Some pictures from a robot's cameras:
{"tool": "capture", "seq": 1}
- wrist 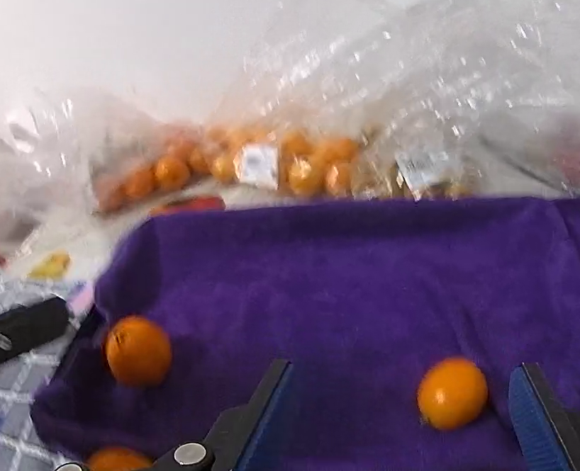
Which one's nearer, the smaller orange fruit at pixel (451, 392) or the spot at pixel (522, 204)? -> The nearer one is the smaller orange fruit at pixel (451, 392).
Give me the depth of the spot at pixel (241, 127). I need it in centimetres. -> 44.2 centimeters or so.
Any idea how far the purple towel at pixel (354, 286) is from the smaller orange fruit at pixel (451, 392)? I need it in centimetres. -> About 12.0 centimeters, straight-line.
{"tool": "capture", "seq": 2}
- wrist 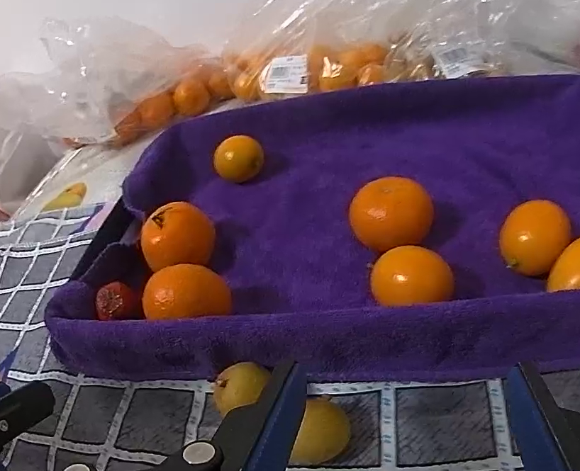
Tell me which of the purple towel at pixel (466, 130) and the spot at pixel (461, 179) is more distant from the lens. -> The purple towel at pixel (466, 130) is farther.
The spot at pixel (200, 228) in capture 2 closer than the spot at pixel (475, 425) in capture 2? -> No
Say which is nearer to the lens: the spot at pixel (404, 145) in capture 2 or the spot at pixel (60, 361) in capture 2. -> The nearer one is the spot at pixel (60, 361) in capture 2.
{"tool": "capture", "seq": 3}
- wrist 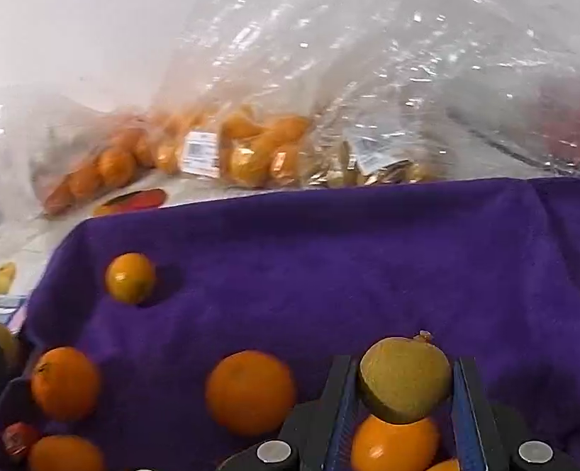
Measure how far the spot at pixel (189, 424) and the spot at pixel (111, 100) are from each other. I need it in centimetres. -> Just about 41.3 centimeters.
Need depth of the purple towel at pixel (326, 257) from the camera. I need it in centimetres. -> Roughly 26.9 centimeters.
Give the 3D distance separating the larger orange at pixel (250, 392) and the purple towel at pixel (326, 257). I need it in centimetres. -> Approximately 11.1 centimeters.
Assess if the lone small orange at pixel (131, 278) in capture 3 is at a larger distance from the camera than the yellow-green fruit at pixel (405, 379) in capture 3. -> Yes
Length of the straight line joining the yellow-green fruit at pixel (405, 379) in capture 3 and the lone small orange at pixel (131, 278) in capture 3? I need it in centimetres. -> Roughly 21.4 centimeters in a straight line.
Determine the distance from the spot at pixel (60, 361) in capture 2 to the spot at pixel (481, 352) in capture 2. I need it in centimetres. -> It's about 22.0 centimeters.
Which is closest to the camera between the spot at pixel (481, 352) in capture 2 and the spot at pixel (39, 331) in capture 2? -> I'd say the spot at pixel (481, 352) in capture 2.
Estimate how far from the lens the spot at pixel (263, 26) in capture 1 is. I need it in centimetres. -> Maybe 44.2 centimeters.
